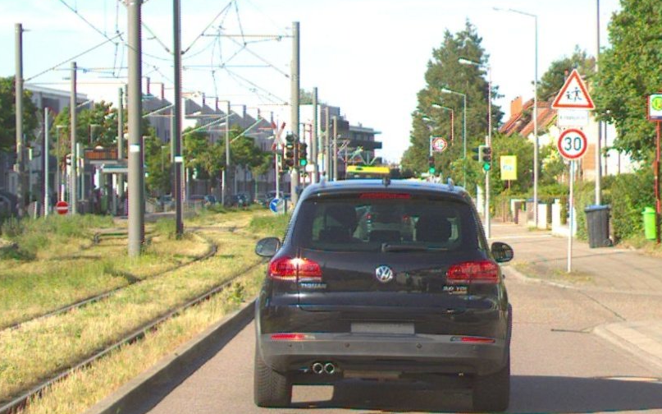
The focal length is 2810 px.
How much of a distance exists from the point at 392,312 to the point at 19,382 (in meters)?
3.75

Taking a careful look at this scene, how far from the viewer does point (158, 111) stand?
57.3 m

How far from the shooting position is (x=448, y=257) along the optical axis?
1919 centimetres

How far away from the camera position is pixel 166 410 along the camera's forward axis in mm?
19941

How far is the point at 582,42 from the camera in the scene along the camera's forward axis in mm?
52127

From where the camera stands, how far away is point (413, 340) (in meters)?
19.1

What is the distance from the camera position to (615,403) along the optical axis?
21.4 metres

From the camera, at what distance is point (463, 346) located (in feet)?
62.9

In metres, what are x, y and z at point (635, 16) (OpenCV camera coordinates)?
(6.48, -4.01, 59.71)

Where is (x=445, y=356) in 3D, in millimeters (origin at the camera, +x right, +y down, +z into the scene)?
(778, 1009, 19172)

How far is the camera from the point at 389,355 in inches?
753

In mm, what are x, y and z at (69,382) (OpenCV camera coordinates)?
(-2120, 1412, 22840)

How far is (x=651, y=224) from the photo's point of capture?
2760 inches
